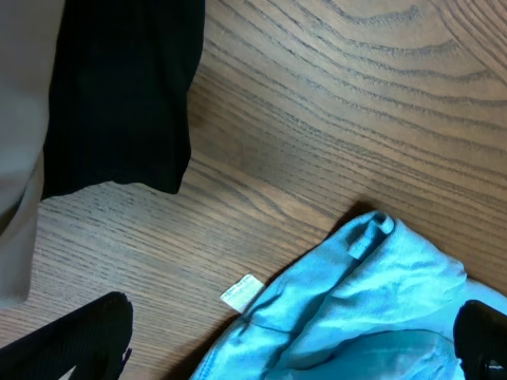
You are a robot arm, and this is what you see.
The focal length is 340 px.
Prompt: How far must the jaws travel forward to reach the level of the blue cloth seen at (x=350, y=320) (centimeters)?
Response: 8.7

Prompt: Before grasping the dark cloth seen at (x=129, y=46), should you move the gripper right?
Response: no

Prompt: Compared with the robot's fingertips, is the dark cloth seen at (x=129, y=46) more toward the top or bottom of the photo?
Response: top

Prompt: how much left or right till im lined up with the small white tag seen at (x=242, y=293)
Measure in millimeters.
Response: left 35

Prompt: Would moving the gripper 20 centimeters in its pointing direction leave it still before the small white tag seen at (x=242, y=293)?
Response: no

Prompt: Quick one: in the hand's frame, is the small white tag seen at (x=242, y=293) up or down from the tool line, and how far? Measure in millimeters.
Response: down 88

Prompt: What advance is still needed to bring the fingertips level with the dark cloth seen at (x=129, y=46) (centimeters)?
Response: 4.0

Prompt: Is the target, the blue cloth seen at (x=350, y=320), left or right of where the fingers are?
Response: right

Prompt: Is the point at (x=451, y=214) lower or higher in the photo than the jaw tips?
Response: higher

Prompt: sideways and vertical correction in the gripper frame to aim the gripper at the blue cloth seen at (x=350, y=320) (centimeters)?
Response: right 3.5, down 9.6

